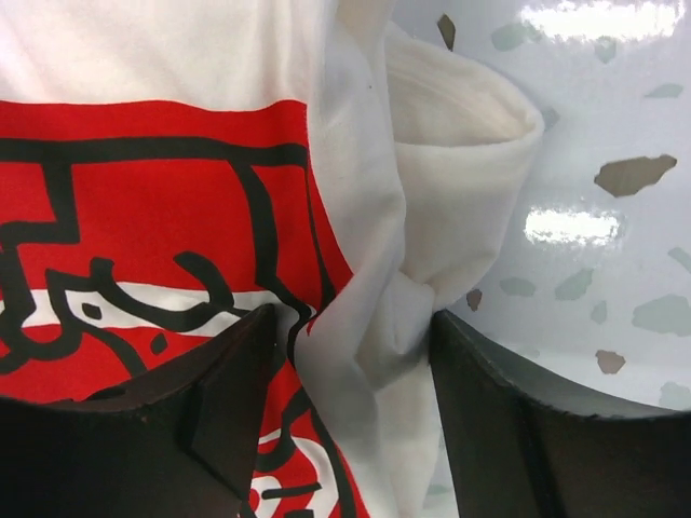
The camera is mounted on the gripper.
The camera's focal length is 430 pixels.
What depth would a depth sensor at the camera report for point [224, 91] (centimeters)? Reply in plain English. Point [224, 91] is at a depth of 11.1 centimetres.
Is point [137, 134] in excess of 24 centimetres from the lens? no
Say whether point [290, 357] sits closer to the lens than point [355, 216] does. no
Next: point [667, 462] or point [546, 314], which is closer to the camera? Reply in plain English. Comparing how far point [667, 462] and point [546, 314] are from the camera, the nearer is point [667, 462].
Find the distance between point [124, 375] and the camera. (Unit: centimeters) Reply in plain English. In camera coordinates, point [124, 375] has a depth of 15.1 centimetres.
